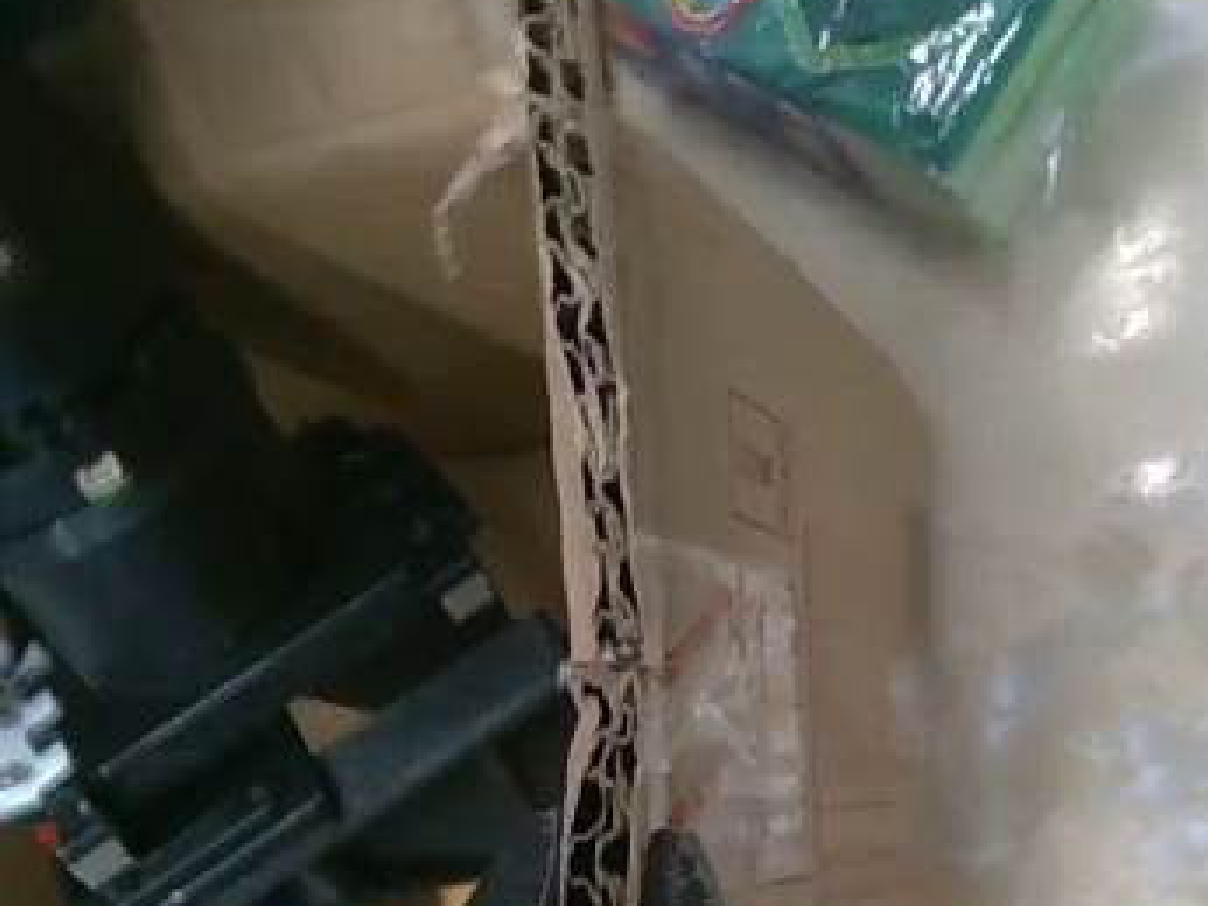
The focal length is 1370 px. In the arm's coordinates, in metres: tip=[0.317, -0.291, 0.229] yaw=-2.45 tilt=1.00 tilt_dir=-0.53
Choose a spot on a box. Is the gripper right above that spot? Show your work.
Box: pixel (348, 68)
Spot straight below the gripper: (1060, 782)
Offset right in the image ≈ -0.071 m
Offset up in the image ≈ 0.120 m
Image right, in the arm's axes = (cos(yaw), sin(yaw)) = (cos(-2.45), sin(-2.45)) = (-0.770, -0.638)
Image up, in the arm's axes = (-sin(yaw), cos(yaw)) = (0.638, -0.770)
Move = offset right × image right + offset up × image up = -0.071 × (-0.770, -0.638) + 0.120 × (0.638, -0.770) = (0.131, -0.047) m
New position = tip + move = (0.317, -0.291) + (0.131, -0.047) = (0.448, -0.338) m
Length of the move = √(0.131² + (-0.047)²) = 0.139 m
Lined up (within 0.02 m)? 0.139 ≥ 0.02, so no
